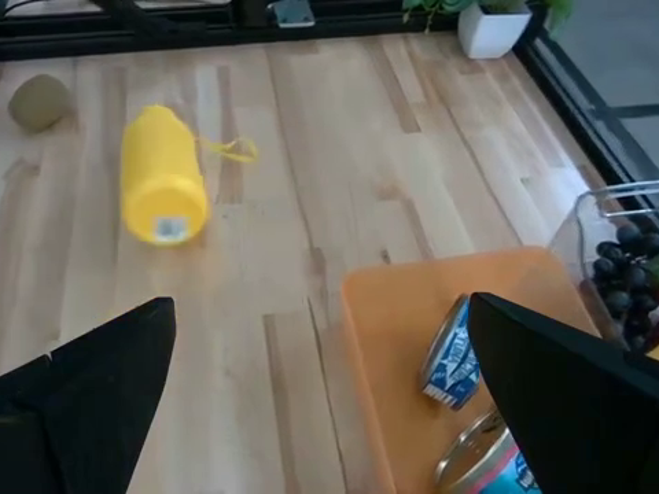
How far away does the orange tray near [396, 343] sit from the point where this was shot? 0.397 metres
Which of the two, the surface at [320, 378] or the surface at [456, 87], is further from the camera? the surface at [456, 87]
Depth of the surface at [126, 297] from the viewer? 0.393 metres
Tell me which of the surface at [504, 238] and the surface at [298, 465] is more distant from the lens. the surface at [504, 238]
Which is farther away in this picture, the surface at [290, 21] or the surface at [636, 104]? the surface at [636, 104]
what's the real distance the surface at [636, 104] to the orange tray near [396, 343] 2.176 metres
